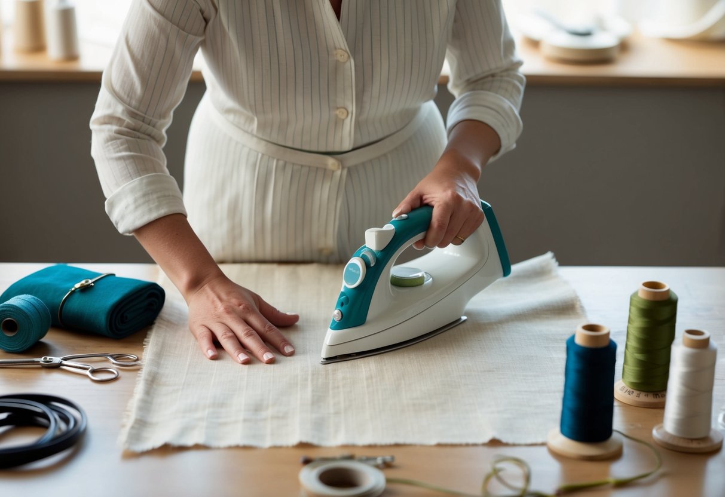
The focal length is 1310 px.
What's the straight distance from the metal clip on fabric at x=79, y=287 over to the navy blue thread spool at x=587, y=398? Answer: Just about 2.0 ft.
What's the straight distance from the green thread spool at x=647, y=346 over to the teal and white iron at x=410, y=286? Answer: Just about 1.0 ft.
Grasp planning: width of the teal and white iron at x=410, y=286? Answer: Something like 0.5 ft.
Longest visible extent of the navy blue thread spool at x=587, y=398? Answer: Estimated 0.4 ft.
Next: overall length of the green thread spool at x=647, y=346. Answer: Best guess, 0.4 ft.
